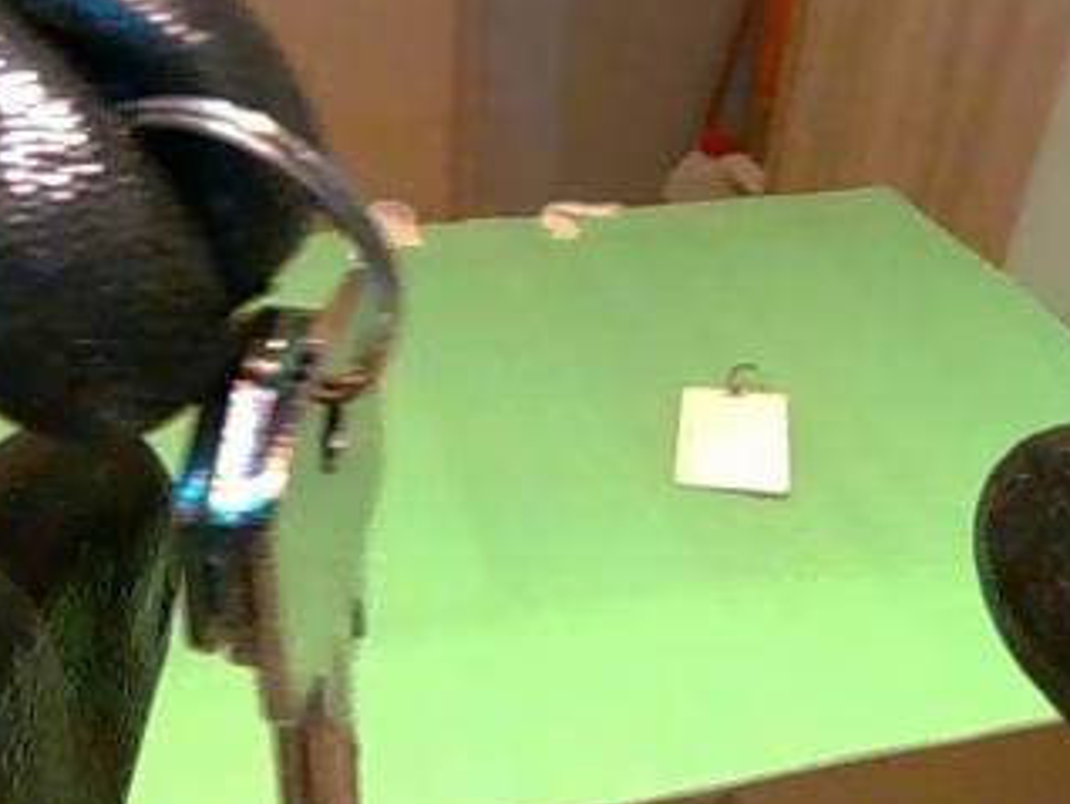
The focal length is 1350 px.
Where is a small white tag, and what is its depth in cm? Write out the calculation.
Pixel: (731, 439)
Opposite edges: (678, 430), (789, 430)
Apparent size = 789 − 678 = 111 px
True size ≈ 5.4 cm
Distance from the camera = focal length × true size / apparent size = 1350 × 5.4 / 111 = 65.7 cm
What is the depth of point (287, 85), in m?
0.077
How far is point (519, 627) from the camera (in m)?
0.539
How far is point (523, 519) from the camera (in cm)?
59.4
